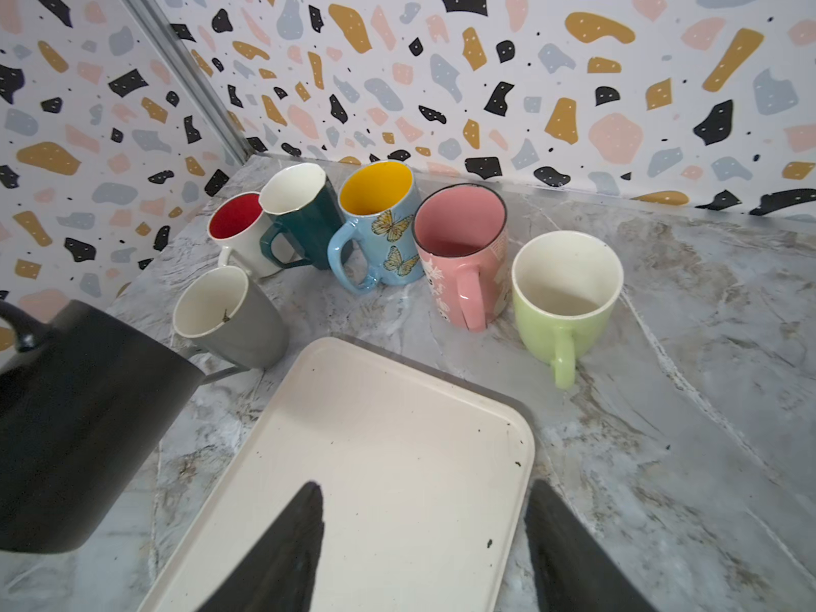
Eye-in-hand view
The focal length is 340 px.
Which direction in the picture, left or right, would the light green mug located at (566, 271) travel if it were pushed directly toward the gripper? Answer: left
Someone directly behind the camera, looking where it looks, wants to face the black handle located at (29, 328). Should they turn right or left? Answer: left
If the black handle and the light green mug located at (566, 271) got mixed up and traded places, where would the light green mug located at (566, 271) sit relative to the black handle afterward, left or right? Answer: left
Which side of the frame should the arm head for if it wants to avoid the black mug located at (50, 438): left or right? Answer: right
